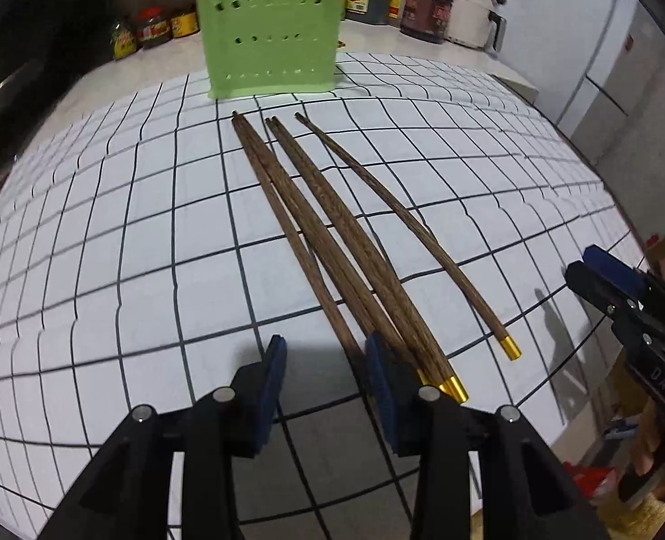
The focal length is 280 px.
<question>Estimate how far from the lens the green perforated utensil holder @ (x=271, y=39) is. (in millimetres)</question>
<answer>190 millimetres</answer>
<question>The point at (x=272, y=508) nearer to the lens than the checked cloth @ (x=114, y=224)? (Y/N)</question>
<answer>Y</answer>
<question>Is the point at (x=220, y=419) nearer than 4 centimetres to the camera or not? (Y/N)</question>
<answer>N</answer>
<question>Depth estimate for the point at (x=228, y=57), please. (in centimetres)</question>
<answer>19.7 centimetres</answer>
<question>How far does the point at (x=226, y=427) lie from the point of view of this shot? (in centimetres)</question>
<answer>6.3 centimetres</answer>
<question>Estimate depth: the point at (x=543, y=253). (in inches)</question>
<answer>6.9 inches</answer>
